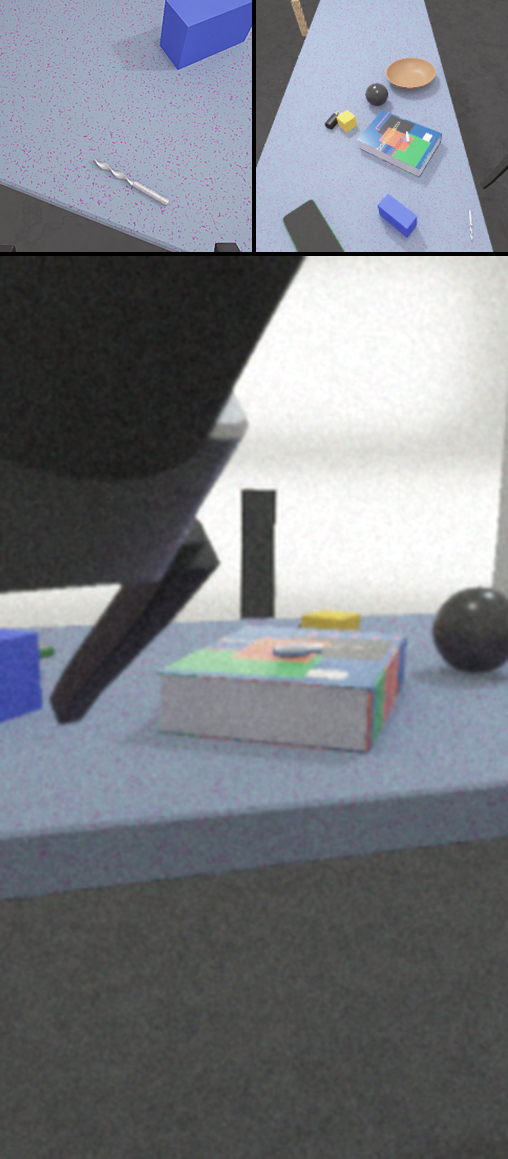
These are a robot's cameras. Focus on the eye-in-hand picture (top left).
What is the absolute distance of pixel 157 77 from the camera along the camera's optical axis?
22.7cm

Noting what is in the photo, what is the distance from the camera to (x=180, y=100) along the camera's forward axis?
0.709ft

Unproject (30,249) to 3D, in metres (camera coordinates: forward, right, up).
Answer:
(0.908, -0.317, -0.411)

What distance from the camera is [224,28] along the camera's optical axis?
209 mm

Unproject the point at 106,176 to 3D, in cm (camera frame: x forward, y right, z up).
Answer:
(19.0, -1.4, -3.5)

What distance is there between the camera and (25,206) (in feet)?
3.19

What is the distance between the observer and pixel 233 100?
0.21 m

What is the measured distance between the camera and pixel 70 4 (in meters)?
0.27

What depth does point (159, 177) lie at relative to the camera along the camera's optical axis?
18.8 centimetres

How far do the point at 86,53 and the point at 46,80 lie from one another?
0.04m

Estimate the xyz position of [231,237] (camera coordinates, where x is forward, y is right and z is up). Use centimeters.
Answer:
(16.9, 6.9, -7.2)

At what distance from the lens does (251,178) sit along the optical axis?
7.31 inches

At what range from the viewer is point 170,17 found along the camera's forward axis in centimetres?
20.4
